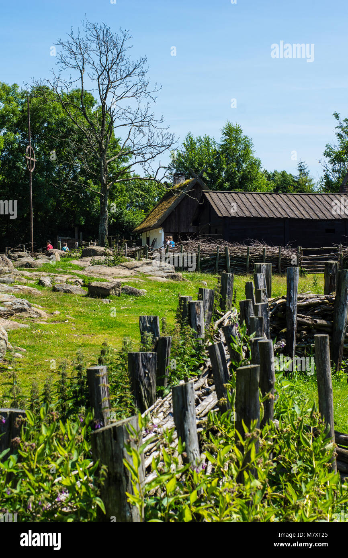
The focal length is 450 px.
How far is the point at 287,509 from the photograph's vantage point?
2646 mm

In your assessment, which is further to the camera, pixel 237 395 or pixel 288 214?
pixel 288 214

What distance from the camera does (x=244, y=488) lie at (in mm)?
2418

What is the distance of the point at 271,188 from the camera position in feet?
179

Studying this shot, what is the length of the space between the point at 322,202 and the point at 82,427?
1017 inches

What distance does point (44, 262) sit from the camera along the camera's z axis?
19.0 m

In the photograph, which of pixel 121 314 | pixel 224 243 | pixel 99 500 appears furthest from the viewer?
pixel 224 243

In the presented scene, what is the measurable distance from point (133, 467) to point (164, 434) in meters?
0.47

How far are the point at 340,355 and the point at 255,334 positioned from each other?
9.23ft

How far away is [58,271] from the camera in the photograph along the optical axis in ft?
54.2

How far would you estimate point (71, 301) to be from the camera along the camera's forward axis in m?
11.6

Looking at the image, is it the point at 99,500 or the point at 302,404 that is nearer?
the point at 99,500

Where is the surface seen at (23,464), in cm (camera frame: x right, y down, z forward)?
(-79, 98, 235)

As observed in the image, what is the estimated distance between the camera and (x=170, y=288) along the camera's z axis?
14359 millimetres

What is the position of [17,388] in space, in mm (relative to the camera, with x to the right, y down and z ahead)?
(-1148, 801, 3266)

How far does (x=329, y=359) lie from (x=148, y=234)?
31834 millimetres

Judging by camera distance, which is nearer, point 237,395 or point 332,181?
point 237,395

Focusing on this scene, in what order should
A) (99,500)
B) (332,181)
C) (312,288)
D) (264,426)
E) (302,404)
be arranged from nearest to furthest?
1. (99,500)
2. (264,426)
3. (302,404)
4. (312,288)
5. (332,181)

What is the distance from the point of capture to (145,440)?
2795 millimetres

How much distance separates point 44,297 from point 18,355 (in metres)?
4.92

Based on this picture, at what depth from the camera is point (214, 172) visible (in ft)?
162

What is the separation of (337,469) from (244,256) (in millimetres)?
16545

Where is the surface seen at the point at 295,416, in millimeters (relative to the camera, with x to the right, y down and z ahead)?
(1047, 1189, 3842)
